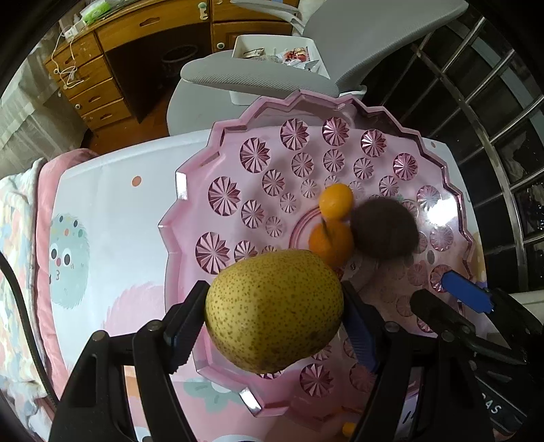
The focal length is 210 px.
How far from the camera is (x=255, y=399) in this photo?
94 millimetres

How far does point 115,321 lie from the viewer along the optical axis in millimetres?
151

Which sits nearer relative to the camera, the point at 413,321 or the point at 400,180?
the point at 413,321

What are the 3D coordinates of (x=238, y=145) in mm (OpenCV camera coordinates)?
(-24, -64, 147)

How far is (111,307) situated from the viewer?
0.153 metres

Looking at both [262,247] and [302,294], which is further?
[262,247]

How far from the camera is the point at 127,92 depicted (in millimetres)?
715

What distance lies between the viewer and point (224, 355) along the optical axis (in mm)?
81

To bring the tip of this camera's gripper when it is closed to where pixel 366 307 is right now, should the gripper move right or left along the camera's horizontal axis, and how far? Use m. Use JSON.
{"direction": "right", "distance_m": 0.044}

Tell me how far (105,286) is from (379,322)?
9.06 inches

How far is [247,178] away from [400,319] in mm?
186

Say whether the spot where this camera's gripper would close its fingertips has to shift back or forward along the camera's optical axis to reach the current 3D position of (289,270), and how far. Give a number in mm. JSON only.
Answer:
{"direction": "back", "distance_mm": 44}

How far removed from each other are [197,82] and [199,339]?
280 millimetres

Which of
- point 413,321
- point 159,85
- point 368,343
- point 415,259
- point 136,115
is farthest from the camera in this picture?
point 159,85

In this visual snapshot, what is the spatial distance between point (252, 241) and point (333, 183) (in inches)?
3.93

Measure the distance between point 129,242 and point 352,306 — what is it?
0.649 ft

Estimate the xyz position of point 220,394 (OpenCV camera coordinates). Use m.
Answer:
(-0.047, 0.153, 0.147)

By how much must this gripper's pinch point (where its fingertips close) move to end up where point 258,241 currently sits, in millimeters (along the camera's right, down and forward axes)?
(-10, -26, 39)

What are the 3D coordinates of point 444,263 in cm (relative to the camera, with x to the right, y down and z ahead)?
(17.5, 3.3, 15.6)

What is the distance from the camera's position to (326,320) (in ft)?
0.267

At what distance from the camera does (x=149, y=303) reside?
0.161 meters

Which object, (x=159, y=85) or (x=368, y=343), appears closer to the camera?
(x=368, y=343)

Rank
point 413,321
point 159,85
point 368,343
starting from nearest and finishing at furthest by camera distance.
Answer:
point 368,343 < point 413,321 < point 159,85

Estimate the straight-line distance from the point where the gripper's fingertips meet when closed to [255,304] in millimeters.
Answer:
55

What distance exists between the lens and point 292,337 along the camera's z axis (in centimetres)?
7.4

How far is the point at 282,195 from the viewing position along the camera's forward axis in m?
0.185

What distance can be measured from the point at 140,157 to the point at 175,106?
0.373 meters
